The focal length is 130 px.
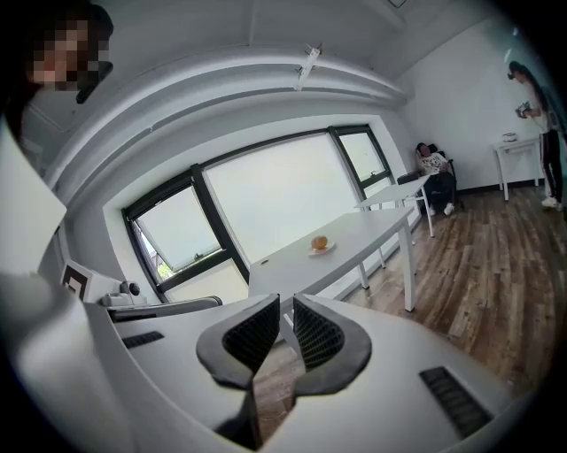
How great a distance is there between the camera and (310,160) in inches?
53.67

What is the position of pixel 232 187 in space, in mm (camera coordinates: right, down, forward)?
(-446, -329, 1089)

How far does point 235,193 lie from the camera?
1.095m

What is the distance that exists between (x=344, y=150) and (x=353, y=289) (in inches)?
66.95

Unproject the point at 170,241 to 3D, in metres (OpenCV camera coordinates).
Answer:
(-1.012, 0.142, 0.979)

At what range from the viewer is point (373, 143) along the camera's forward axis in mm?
1782

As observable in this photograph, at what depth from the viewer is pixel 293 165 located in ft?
4.249

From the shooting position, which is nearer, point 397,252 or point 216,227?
point 216,227

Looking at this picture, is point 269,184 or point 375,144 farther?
point 375,144

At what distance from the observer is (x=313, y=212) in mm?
1371

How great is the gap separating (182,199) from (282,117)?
3.425 ft

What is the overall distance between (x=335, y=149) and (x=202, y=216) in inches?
64.43

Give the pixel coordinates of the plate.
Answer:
(316, 252)

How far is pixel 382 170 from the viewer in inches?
73.54

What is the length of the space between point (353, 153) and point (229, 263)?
6.868 ft

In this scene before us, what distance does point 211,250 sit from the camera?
1.054 metres

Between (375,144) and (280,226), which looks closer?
(280,226)

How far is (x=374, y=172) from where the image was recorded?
1.791 meters
